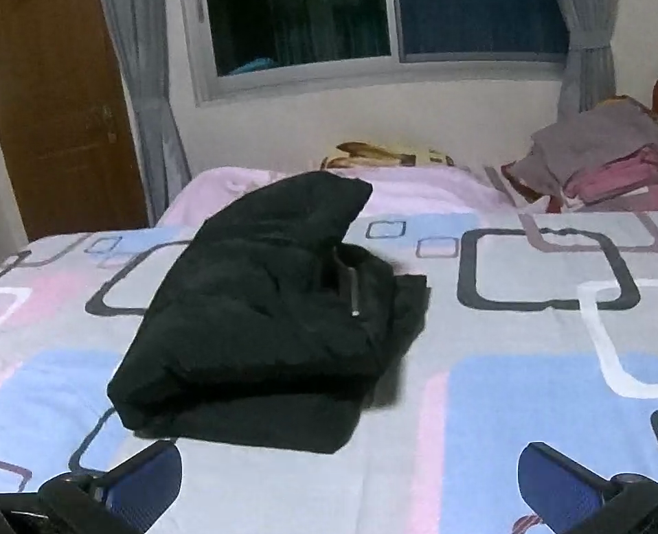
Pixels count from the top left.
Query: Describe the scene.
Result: A folded black garment with a zipper lies on a bed covered by a sheet with a pattern of rounded rectangles in blue, pink, grey and white. Behind the bed are a window with grey curtains, a brown door on the left and a pile of fabric on the right. Two dark gripper fingers with blue pads show at the bottom corners.
Query: Does the spot at (529, 84) appear closer to the camera than the spot seen at (277, 322) in this picture? True or false?
Result: false
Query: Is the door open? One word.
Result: No
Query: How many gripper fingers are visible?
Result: Two gripper fingers.
